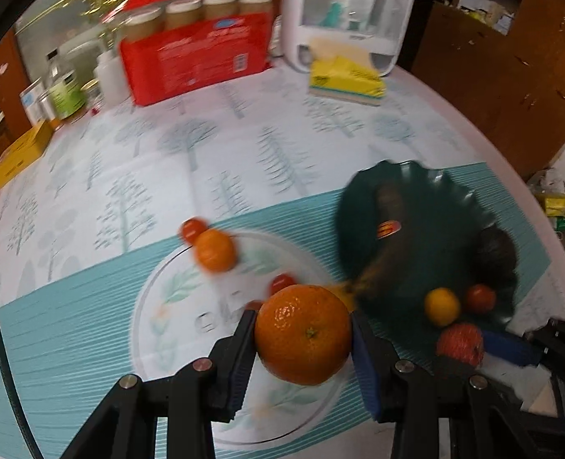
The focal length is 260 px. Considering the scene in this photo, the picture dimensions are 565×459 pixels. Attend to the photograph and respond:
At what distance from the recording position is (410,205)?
0.913ft

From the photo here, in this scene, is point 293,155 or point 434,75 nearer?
point 293,155

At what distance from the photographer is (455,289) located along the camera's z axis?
220 millimetres

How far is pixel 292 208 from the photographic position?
0.903 feet

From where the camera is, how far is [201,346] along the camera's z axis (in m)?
0.194

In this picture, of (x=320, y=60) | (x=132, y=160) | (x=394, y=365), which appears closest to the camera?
(x=394, y=365)

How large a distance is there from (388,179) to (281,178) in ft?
0.413

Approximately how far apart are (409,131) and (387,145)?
3.20 inches

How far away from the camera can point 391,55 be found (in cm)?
44.8

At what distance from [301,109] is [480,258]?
33.9 centimetres

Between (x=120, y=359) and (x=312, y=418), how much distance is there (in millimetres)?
179

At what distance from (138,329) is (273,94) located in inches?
16.29

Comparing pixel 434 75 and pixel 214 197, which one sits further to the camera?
pixel 434 75

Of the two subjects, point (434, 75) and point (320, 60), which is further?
point (434, 75)

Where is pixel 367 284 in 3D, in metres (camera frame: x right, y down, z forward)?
(0.067, 0.043, 0.190)

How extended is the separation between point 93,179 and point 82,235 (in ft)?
0.330

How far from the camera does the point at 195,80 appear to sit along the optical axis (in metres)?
0.411

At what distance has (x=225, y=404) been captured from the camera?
0.064 meters

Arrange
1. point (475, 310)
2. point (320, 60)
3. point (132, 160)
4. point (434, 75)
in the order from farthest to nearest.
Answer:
point (434, 75), point (320, 60), point (132, 160), point (475, 310)

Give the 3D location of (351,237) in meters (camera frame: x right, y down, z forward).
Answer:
(0.065, 0.007, 0.236)

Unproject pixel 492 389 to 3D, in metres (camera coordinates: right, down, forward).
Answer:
(0.067, 0.050, 0.048)

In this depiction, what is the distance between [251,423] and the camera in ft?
0.525

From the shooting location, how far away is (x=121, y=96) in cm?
41.9
